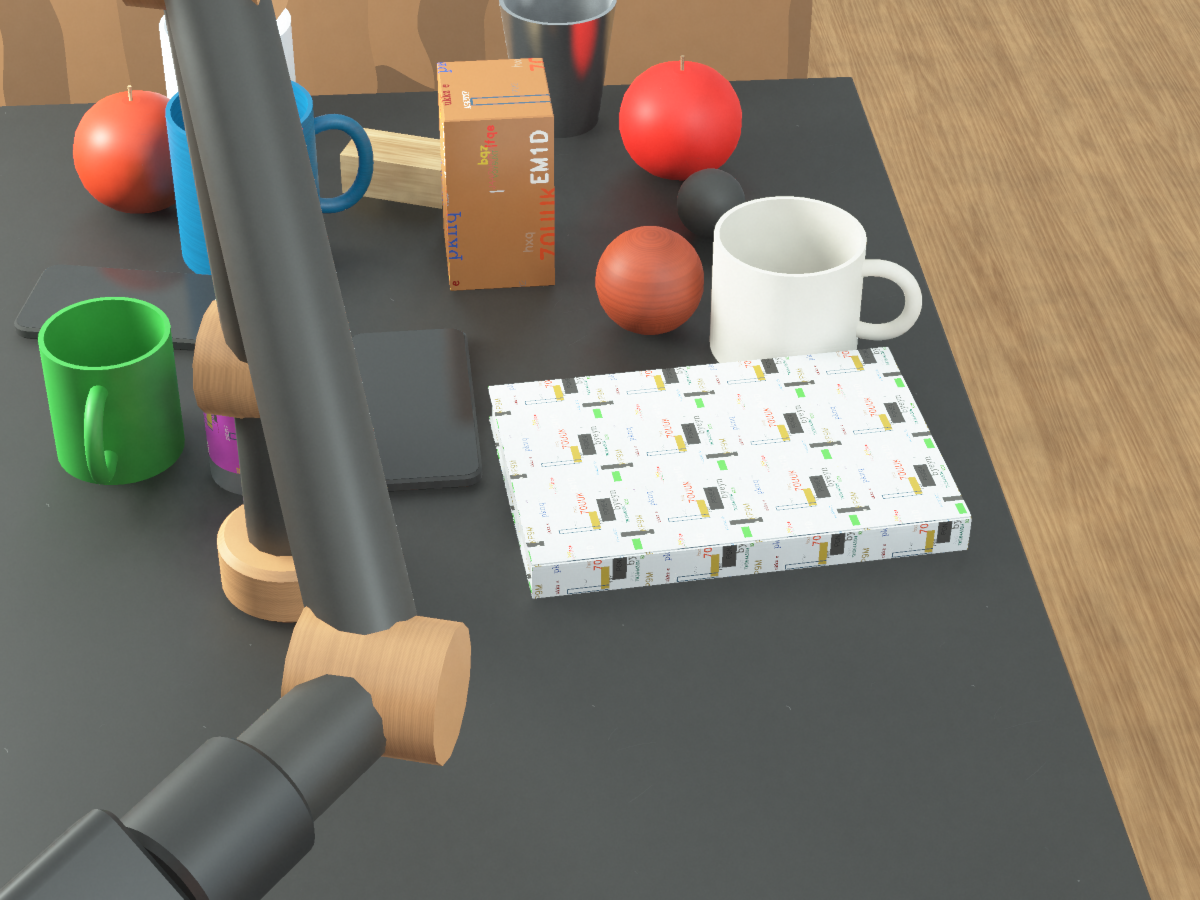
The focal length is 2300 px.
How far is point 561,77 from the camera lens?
158.4cm

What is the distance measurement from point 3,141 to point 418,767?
695 millimetres

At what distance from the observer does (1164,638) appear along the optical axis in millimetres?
2129

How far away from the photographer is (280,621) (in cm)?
120.4

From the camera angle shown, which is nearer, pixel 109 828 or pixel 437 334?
pixel 109 828

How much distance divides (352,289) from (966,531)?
440 mm

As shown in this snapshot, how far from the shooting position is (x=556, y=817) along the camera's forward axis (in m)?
1.10

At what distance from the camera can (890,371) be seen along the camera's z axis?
135.6 centimetres

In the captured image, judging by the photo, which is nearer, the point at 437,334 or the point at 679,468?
the point at 679,468

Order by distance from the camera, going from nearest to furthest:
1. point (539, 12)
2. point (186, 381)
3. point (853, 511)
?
point (853, 511), point (186, 381), point (539, 12)

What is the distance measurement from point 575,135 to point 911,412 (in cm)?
41.0

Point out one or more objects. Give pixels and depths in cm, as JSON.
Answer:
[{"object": "block", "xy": [398, 168], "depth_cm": 153.4}]

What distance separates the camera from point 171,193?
150.9 centimetres

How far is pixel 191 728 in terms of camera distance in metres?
1.15

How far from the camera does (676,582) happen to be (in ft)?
4.06

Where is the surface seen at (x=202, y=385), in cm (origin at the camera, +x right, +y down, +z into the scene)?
(-19.5, -3.2, 113.2)

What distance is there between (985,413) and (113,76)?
99.0cm

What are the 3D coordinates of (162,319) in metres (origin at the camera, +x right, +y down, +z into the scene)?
(-0.246, -0.073, 1.294)
